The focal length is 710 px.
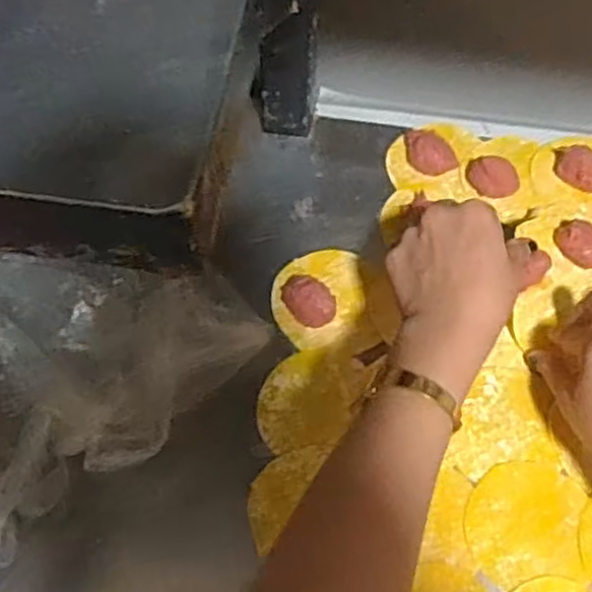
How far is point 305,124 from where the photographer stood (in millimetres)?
558

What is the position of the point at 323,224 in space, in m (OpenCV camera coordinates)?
(0.023, -0.055, 0.549)

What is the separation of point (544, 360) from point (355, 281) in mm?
142

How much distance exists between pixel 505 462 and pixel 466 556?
6.6 cm

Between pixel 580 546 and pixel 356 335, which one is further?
pixel 356 335

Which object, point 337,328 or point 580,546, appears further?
point 337,328

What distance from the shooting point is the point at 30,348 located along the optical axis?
0.439 meters

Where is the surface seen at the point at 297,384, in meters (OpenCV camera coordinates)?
(0.003, 0.060, 0.485)

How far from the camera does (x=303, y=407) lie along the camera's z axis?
18.83 inches

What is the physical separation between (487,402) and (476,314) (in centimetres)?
12.3

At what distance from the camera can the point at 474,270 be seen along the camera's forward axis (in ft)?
1.261

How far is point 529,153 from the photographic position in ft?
1.827

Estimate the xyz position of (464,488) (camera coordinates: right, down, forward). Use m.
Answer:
(0.110, 0.124, 0.453)

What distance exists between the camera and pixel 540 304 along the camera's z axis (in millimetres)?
499

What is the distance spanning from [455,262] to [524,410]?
0.143 m

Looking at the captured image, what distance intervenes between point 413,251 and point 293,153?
0.646 feet

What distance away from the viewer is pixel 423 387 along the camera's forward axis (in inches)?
13.64

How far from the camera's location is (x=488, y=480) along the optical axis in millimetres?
457

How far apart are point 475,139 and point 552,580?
1.091ft

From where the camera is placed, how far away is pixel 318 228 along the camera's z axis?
54.8cm
